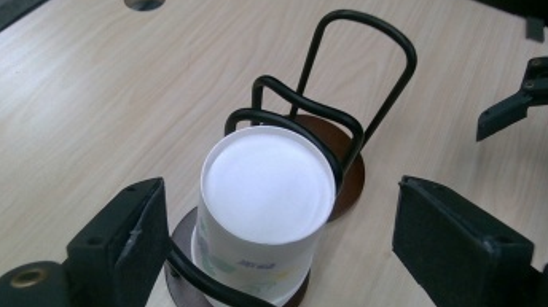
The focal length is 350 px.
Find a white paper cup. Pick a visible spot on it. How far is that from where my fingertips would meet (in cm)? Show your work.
Where the fingertips would meet: pixel (278, 199), depth ≈ 11.4 cm
White paper cup: pixel (268, 182), depth ≈ 14.5 cm
Forward = object depth - fingertip depth = 14.5 - 11.4 = 3.1 cm
Right of the fingertips ≈ -0.1 cm
Down from the fingertips ≈ -0.5 cm
Distance = √(forward² + right² + down²) = √(3.1² + (-0.1)² + (-0.5)²) = 3.1 cm
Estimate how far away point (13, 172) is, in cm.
29.0
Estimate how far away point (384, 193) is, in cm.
30.4
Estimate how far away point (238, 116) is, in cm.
17.9
